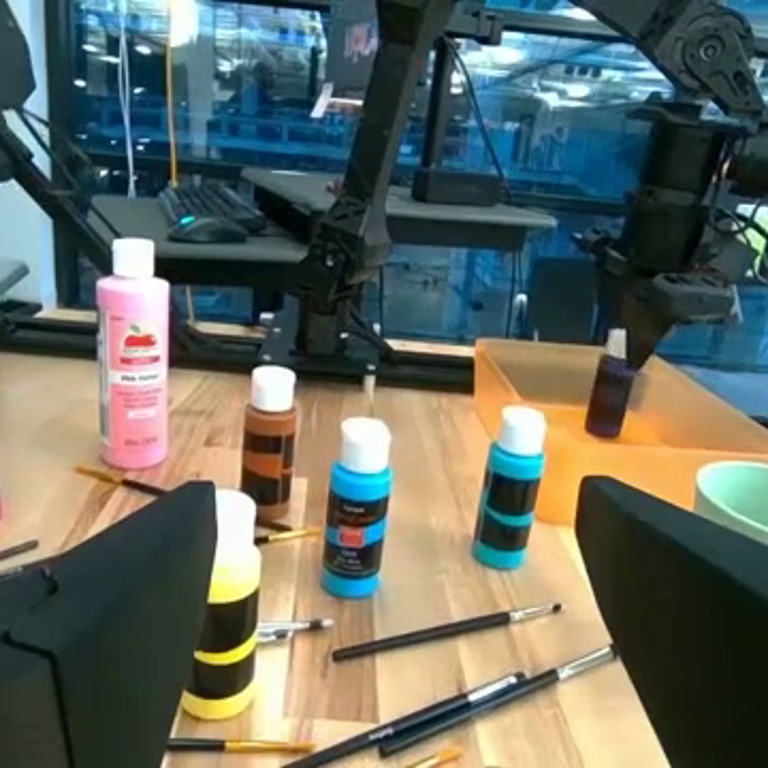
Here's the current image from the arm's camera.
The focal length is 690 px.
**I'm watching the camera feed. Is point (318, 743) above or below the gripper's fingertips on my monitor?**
Below

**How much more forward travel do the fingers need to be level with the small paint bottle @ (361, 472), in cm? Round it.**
23 cm

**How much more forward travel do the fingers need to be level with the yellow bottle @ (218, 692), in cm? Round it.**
14 cm

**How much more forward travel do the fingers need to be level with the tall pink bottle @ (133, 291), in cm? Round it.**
36 cm

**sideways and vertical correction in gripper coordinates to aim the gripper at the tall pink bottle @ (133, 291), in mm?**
Left by 153 mm, down by 50 mm

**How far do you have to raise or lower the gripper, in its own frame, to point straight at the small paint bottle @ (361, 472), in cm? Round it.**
Down by 12 cm

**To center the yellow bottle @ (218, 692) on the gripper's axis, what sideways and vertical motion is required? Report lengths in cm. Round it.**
Left by 6 cm, down by 17 cm

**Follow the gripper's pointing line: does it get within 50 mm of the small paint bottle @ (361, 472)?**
No

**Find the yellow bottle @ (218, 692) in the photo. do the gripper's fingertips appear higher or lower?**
Higher

